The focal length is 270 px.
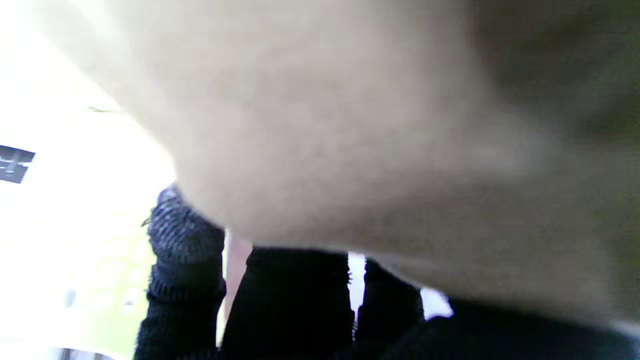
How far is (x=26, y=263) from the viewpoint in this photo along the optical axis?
179 millimetres

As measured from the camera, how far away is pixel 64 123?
0.765 feet

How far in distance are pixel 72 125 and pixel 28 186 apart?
0.058 meters

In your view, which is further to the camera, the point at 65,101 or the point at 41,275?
the point at 65,101

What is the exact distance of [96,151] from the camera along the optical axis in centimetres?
21.4

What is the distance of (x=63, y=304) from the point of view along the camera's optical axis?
0.176m

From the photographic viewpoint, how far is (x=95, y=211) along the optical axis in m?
0.200

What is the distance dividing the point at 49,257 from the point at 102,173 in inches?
2.59

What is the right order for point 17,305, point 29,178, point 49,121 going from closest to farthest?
point 17,305, point 29,178, point 49,121

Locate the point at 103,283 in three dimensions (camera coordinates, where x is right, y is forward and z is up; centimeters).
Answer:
(-14.5, 18.8, -6.9)

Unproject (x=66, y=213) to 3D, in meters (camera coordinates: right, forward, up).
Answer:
(-0.177, 0.194, -0.021)

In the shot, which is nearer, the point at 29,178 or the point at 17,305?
the point at 17,305

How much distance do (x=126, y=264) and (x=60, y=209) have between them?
6.2 centimetres

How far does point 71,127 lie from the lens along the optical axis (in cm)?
22.4

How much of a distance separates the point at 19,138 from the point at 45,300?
0.842 feet

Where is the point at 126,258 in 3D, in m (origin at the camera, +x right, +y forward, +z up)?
(-0.136, 0.199, -0.055)

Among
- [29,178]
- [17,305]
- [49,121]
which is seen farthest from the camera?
[49,121]

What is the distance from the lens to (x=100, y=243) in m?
0.194

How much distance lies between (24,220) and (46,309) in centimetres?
6.5

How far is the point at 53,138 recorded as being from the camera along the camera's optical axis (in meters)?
0.223

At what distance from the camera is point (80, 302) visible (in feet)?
0.590

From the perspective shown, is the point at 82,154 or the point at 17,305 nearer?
the point at 17,305

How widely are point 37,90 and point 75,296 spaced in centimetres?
16.3
